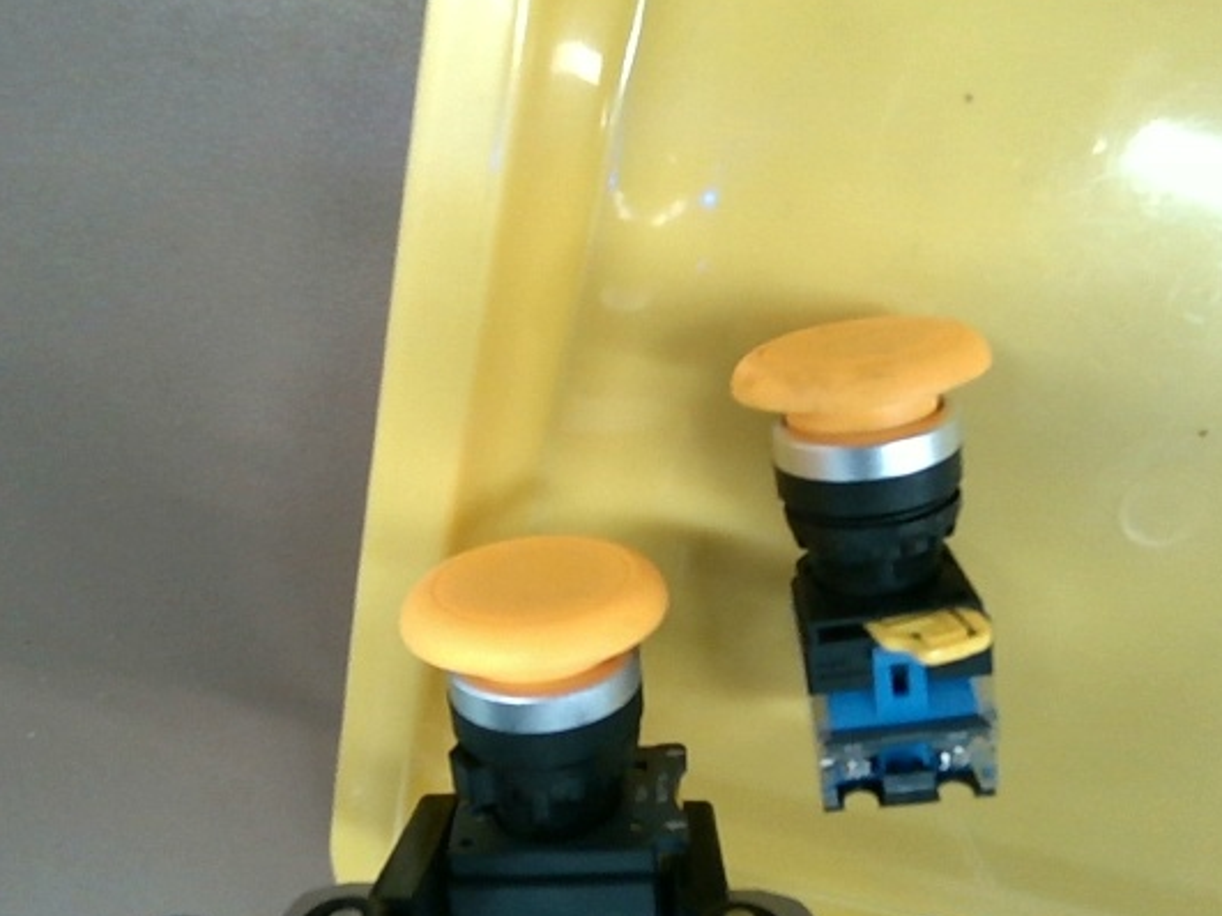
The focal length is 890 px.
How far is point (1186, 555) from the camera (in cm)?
16.5
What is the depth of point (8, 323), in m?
0.170
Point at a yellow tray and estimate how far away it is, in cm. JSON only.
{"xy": [677, 166], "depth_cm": 14.7}
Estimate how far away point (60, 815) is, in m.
0.217
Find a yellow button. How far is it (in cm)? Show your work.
Pixel: (523, 613)
Edge pixels: (401, 613), (663, 613)
Apparent span = 663 - 401 = 262 px
Physical span ≈ 3.8 cm
Depth = focal length * physical span / apparent span = 890 * 3.8 / 262 = 12.9 cm
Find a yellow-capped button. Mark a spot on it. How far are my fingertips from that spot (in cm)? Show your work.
Where the fingertips would meet: pixel (570, 850), depth ≈ 16.4 cm
Yellow-capped button: pixel (857, 378), depth ≈ 13.3 cm
Ahead = object depth - fingertip depth = 13.3 - 16.4 = -3.1 cm
Right of the fingertips ≈ 4.5 cm
Down from the fingertips ≈ -8.2 cm
Straight-line distance = sqrt(ahead^2 + right^2 + down^2) = sqrt((-3.1)^2 + 4.5^2 + (-8.2)^2) = 9.9 cm
